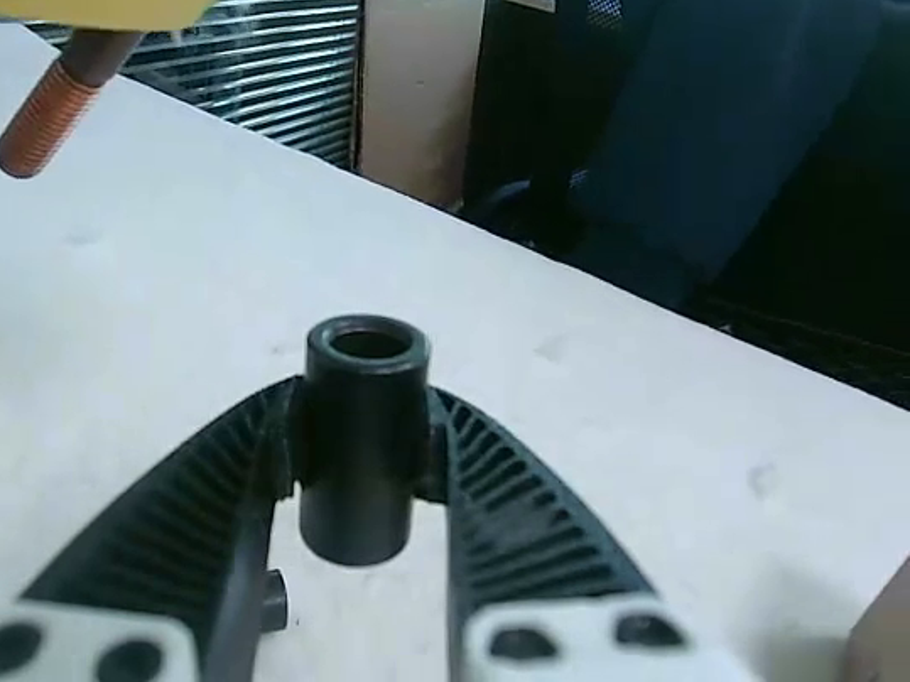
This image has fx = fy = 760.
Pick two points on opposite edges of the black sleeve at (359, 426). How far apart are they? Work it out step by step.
Actual size ~ 4.1 cm
Edge pixels: (352, 566), (365, 315)
Apparent size = sqrt((365 - 352)**2 + (566 - 315)**2) = 251 px
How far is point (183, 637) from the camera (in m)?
0.073
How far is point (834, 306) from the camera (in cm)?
56.5
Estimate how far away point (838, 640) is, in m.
0.267
